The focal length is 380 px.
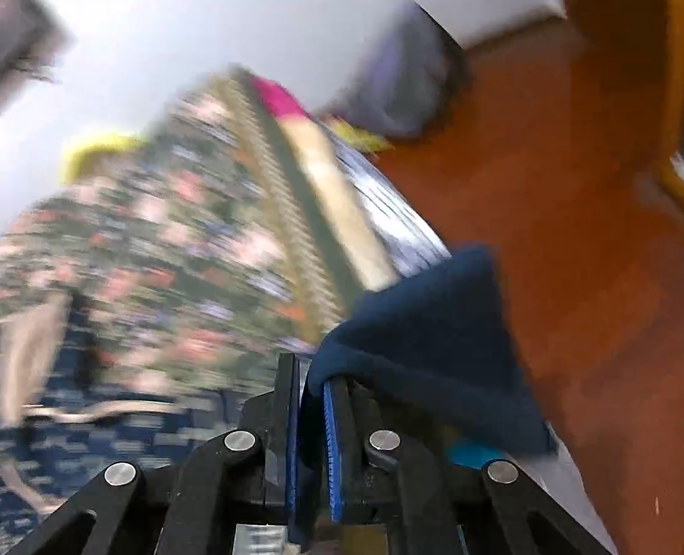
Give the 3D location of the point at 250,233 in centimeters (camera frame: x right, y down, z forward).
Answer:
(-11.2, -5.5, 45.6)

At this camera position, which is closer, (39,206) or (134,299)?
(134,299)

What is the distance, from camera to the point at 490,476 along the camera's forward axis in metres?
0.067

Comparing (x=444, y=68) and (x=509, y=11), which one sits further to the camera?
(x=509, y=11)

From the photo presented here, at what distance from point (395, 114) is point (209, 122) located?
0.764 meters

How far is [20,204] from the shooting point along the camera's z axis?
1110 mm

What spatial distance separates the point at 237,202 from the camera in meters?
0.490

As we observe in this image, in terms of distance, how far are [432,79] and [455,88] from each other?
0.570ft

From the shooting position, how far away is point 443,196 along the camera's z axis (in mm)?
1031

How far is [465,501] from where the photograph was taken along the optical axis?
6.4cm

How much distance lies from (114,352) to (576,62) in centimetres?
171.8

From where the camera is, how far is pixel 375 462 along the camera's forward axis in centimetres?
7.4

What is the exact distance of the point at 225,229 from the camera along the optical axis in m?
0.471

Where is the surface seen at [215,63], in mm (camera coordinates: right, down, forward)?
(-422, -744, 1117)

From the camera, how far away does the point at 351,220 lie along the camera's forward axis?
0.454 meters

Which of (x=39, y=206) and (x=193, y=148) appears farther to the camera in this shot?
(x=39, y=206)

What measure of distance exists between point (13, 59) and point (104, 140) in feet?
1.588

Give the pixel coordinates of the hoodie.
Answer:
(426, 351)
